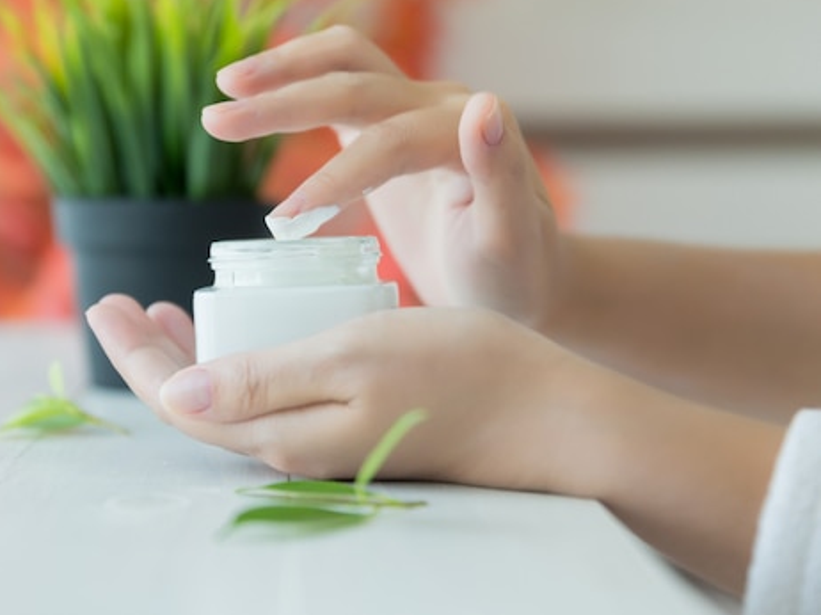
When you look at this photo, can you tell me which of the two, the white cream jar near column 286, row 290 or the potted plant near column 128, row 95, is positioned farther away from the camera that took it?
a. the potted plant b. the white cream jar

a

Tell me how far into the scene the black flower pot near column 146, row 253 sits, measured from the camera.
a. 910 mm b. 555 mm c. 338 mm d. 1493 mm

a

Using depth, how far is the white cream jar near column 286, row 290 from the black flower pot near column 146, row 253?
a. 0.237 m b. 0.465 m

a

